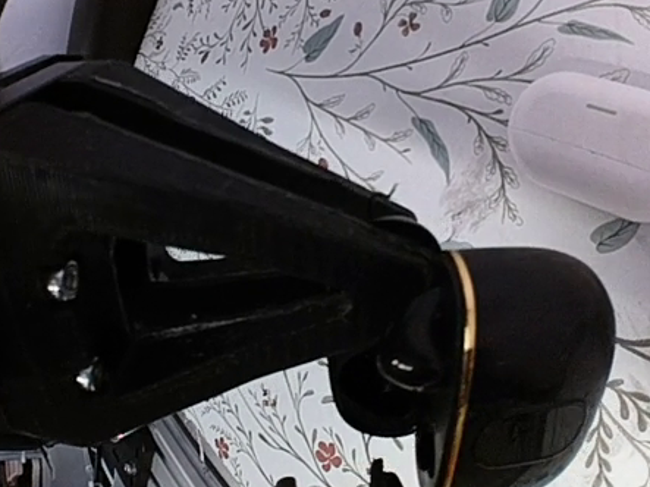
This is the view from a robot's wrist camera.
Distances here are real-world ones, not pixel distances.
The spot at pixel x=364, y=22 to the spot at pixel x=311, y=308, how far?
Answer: 18.8 centimetres
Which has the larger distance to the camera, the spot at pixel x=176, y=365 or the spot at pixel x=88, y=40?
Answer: the spot at pixel x=88, y=40
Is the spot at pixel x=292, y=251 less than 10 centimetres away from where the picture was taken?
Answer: yep
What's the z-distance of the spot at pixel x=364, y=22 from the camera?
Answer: 23.3 centimetres
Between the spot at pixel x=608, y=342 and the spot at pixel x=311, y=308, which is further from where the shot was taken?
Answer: the spot at pixel x=311, y=308
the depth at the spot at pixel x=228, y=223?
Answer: 7.5 centimetres
